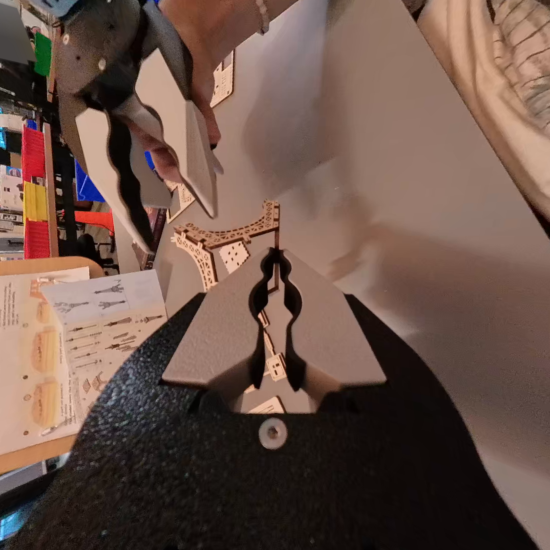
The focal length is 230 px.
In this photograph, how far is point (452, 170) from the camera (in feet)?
0.512

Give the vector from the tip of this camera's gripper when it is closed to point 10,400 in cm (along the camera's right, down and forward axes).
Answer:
(-43.0, 21.8, 22.2)

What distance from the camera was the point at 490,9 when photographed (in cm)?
16.4

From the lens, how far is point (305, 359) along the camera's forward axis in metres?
0.070

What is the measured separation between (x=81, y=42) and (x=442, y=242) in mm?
273

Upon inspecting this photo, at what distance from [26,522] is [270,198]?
266 millimetres

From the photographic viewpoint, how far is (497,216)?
141 millimetres

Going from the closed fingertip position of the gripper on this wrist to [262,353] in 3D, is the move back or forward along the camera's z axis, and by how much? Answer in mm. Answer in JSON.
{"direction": "back", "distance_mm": 76}

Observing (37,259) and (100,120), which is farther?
(37,259)

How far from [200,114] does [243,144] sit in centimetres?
17.7

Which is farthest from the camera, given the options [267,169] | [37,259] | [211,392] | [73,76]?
[37,259]

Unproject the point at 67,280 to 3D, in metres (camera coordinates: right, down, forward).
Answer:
(-0.387, 0.010, 0.430)

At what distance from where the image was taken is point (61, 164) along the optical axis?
171.2cm

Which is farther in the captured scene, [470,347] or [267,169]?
[267,169]

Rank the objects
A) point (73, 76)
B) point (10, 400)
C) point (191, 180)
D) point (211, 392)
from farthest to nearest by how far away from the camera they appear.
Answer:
point (10, 400) > point (73, 76) > point (191, 180) > point (211, 392)

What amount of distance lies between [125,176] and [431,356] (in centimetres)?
24.1

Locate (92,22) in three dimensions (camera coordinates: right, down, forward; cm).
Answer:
(-11.5, -15.9, 14.6)

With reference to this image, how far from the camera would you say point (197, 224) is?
1.232 ft

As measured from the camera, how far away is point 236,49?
307 mm

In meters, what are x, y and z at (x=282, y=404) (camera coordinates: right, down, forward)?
(0.008, 0.145, 0.259)

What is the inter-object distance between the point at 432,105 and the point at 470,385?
0.192 metres

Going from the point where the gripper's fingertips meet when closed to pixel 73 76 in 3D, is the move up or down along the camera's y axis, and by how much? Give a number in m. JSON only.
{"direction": "up", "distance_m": 0.114}

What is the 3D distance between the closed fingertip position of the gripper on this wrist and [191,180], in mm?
65

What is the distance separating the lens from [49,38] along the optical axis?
7.443 feet

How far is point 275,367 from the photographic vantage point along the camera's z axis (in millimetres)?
258

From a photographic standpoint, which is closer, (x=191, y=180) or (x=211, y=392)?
(x=211, y=392)

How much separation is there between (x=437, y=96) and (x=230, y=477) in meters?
0.235
